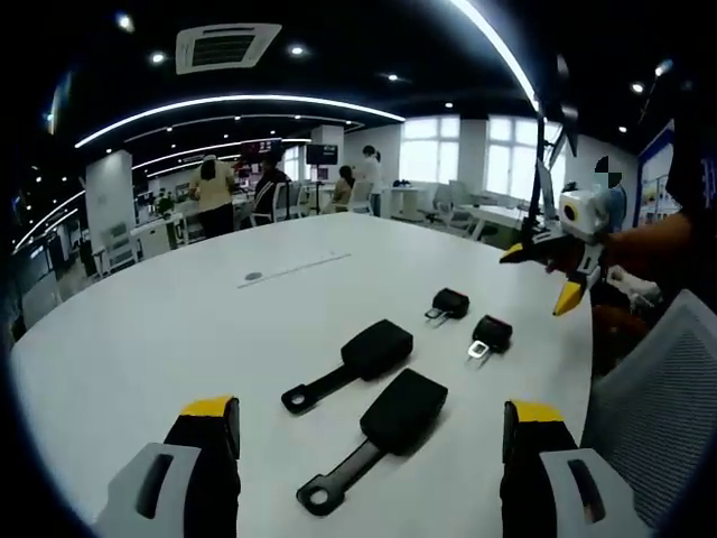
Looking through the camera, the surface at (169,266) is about 21.3 inches away.
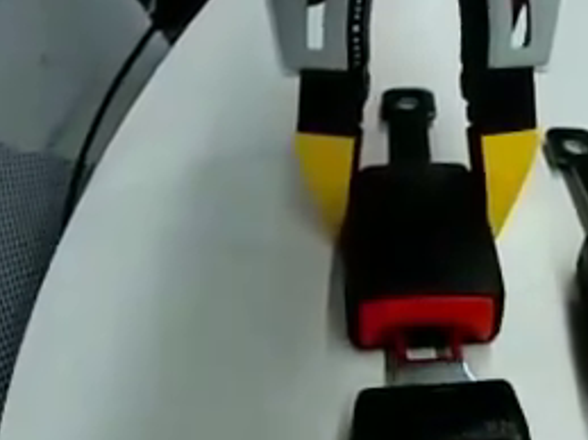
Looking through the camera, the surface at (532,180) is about 8.0 inches away.
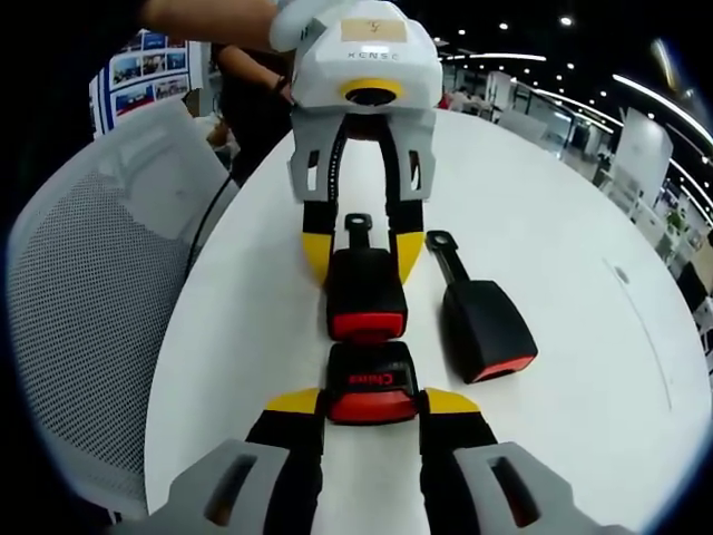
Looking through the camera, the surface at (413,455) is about 4.3 inches away.
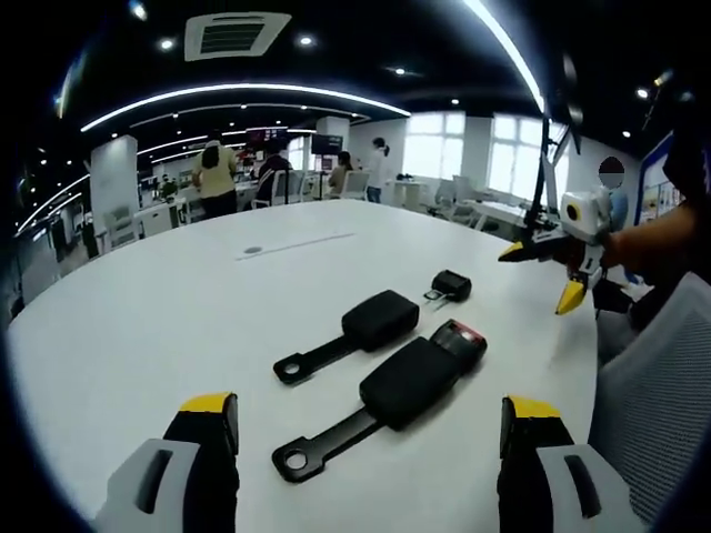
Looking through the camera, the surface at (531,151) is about 116.4 inches away.
